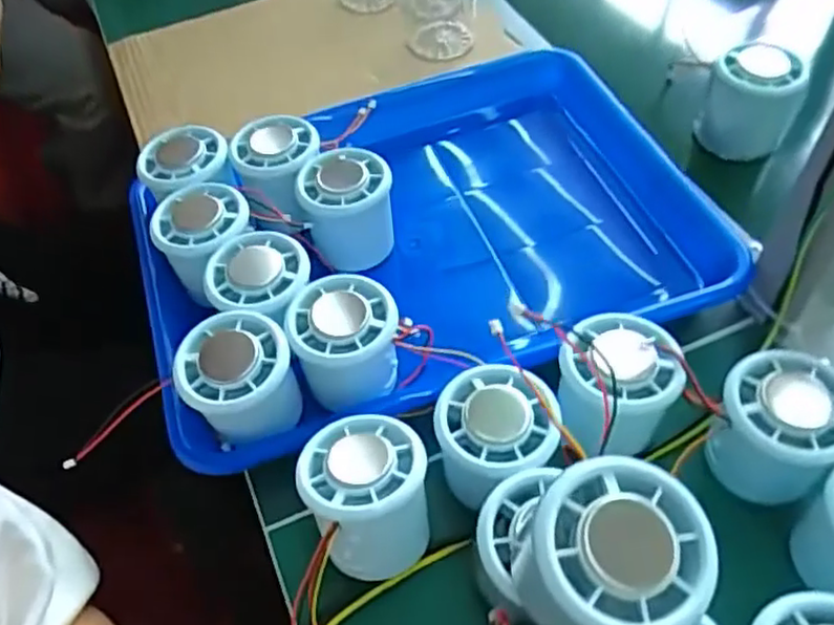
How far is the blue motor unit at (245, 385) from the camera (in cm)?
36.6
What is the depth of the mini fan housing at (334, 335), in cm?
38.0
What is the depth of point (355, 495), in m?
0.300
